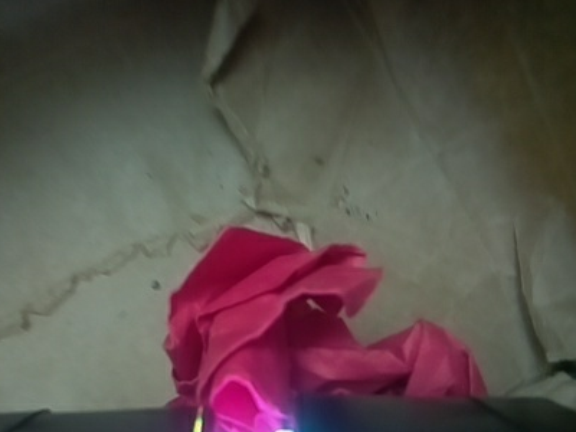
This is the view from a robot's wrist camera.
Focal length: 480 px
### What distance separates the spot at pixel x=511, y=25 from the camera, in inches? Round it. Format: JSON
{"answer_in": 5}

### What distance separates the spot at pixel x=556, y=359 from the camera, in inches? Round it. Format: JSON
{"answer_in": 5}

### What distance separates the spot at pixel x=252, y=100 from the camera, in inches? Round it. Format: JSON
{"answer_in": 6}

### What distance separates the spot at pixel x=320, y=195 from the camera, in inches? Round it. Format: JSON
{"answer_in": 6}

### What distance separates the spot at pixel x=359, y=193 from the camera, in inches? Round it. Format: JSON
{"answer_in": 6}

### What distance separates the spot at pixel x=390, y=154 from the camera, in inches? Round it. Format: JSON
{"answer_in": 6}

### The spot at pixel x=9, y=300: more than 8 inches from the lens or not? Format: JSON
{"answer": false}

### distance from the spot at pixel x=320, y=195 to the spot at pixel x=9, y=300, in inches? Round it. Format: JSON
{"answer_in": 4}

